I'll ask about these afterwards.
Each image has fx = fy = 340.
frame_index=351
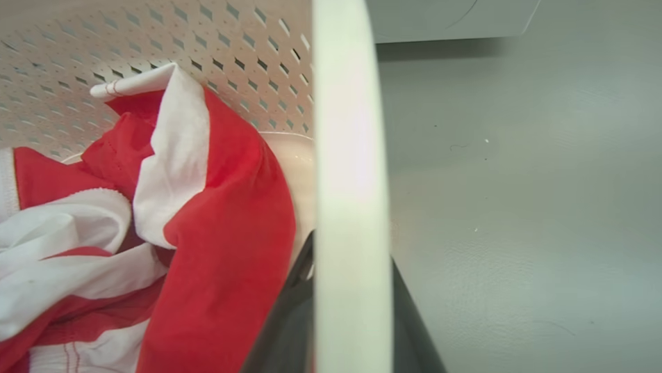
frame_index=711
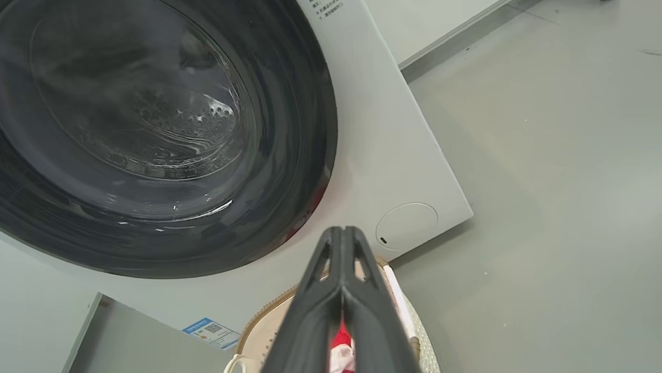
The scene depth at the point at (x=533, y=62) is 32.7 in.
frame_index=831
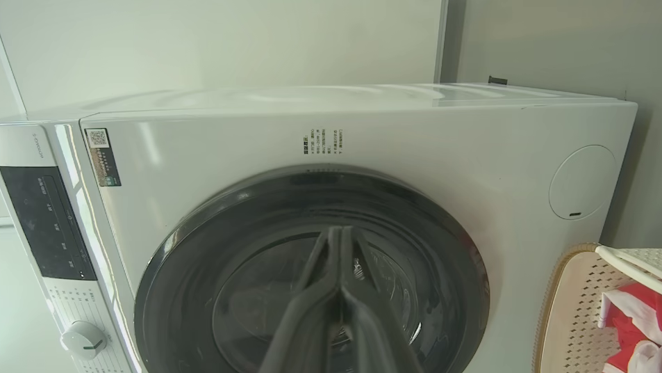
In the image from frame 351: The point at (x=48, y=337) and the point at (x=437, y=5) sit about 10.4 in from each other.
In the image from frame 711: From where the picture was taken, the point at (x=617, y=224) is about 17.9 in away.
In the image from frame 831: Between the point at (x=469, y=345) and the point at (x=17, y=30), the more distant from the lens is the point at (x=17, y=30).
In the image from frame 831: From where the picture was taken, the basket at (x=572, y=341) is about 17.8 in away.
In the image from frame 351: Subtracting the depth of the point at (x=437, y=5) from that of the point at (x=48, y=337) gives -3.0 in.
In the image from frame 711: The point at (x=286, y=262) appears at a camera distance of 23.1 in.
